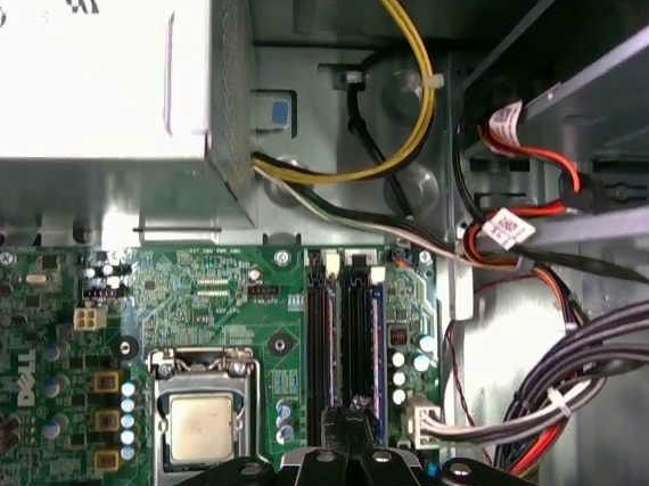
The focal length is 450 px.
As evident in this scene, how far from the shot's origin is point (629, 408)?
258mm

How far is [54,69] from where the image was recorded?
0.275ft

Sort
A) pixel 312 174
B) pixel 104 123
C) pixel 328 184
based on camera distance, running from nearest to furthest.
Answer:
1. pixel 104 123
2. pixel 312 174
3. pixel 328 184

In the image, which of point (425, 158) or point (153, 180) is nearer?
point (153, 180)

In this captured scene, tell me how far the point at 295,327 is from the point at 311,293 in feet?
0.064

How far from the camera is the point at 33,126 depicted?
0.083 m

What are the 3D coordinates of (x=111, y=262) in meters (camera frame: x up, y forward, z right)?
(-0.009, 0.218, -0.104)

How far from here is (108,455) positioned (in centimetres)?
20.7

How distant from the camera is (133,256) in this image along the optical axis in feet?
0.722

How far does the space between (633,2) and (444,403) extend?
0.190 m

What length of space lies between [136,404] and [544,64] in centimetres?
23.0

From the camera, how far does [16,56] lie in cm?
8.3

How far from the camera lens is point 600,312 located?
0.193 metres

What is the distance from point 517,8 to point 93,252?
0.228 metres

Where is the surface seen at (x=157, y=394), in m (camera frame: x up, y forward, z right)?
(-0.072, 0.211, -0.079)

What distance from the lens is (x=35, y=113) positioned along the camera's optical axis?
0.273ft

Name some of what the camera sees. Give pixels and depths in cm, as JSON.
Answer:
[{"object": "grey power supply", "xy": [81, 63], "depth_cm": 8.4}, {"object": "processor socket", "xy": [199, 427], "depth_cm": 21.2}, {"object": "similar dark stick", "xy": [333, 335], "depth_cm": 21.9}]

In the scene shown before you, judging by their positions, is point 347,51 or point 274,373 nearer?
point 274,373
